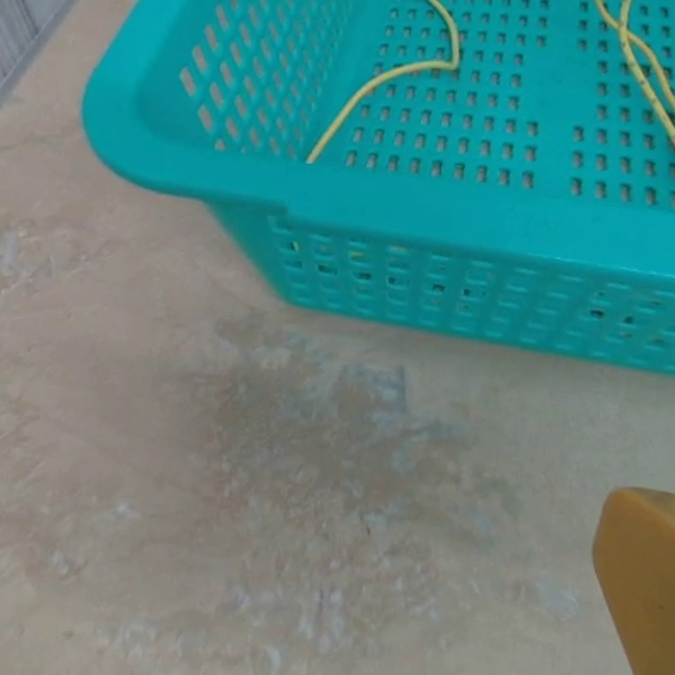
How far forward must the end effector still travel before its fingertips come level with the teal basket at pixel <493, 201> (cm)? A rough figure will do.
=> around 6cm
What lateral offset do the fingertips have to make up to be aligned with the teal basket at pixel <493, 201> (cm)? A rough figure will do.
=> 5cm right
